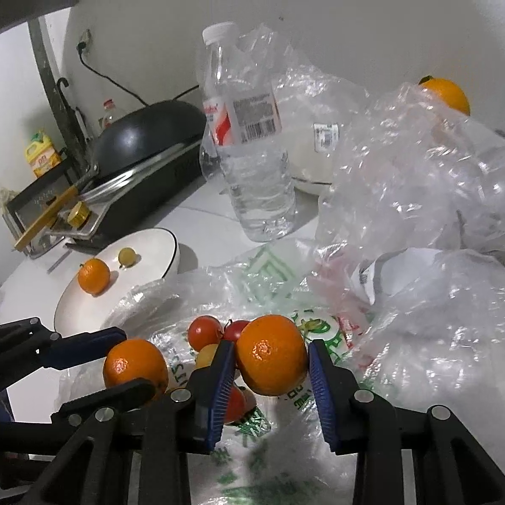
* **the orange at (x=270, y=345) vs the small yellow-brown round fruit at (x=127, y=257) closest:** orange
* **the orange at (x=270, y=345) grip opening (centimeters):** 3.2
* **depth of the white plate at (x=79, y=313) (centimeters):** 25.0
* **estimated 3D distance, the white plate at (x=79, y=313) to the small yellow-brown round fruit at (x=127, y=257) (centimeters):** 9.3
